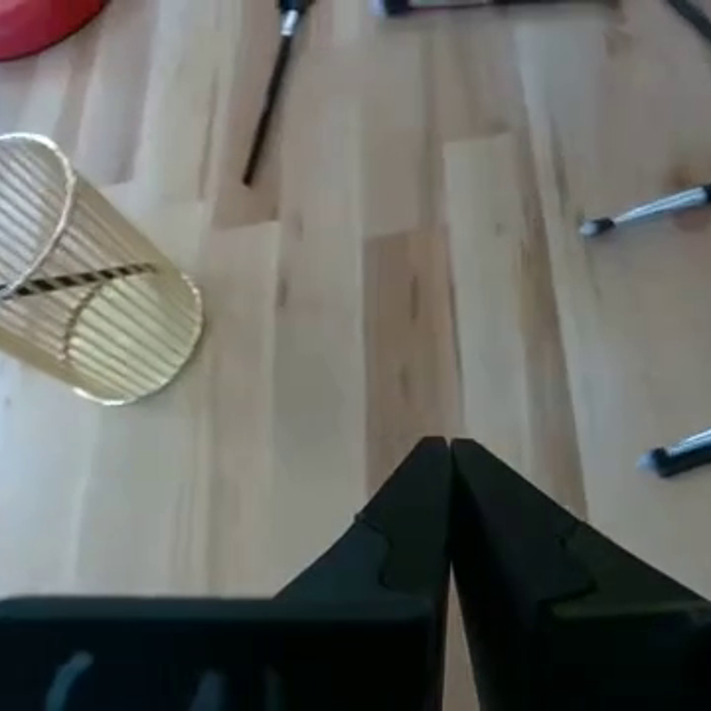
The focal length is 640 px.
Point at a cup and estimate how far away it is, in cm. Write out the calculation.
Pixel: (42, 295)
Edges: (14, 356), (85, 178)
Size in pixels = √((85 - 14)² + (356 - 178)²) = 192 px
Real size ≈ 7.5 cm
Distance = focal length · real size / size in pixels = 640 · 7.5 / 192 = 25.0 cm
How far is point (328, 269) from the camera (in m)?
0.313
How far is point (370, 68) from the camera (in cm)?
35.9
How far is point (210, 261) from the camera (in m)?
0.331
